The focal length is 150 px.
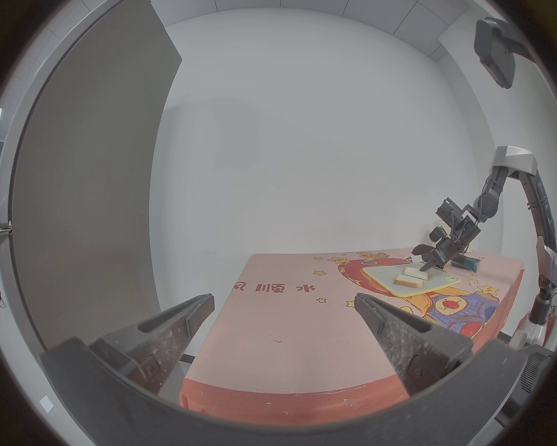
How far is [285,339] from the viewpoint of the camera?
18.2 cm

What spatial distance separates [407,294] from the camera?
0.831ft

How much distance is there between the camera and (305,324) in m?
0.214

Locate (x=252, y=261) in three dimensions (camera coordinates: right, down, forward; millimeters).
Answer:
(-96, 144, 551)

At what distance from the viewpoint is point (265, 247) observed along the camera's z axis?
0.667 m

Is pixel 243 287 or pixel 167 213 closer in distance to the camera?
pixel 243 287

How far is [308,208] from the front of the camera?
2.202 ft

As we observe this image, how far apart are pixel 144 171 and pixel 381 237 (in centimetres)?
106.5

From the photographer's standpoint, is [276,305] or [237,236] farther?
[237,236]

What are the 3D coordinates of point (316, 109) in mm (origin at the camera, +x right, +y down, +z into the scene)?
(192, -582, 652)

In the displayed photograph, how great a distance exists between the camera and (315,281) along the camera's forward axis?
0.376m

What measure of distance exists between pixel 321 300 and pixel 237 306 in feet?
0.552

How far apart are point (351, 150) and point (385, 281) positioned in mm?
621

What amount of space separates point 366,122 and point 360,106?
0.351ft

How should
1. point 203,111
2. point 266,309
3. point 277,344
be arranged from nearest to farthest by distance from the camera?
point 277,344 → point 266,309 → point 203,111

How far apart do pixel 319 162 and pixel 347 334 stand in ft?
2.181

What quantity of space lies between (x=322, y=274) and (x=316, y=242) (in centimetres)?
26.4

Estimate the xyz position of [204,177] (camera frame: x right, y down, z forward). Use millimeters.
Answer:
(-344, -210, 646)

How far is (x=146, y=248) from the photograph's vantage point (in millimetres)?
434

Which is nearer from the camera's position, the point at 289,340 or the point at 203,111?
the point at 289,340

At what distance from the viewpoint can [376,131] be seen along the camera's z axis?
66.8cm

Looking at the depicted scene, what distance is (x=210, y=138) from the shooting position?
0.639 metres

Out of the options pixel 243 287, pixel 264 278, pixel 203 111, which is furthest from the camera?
pixel 203 111
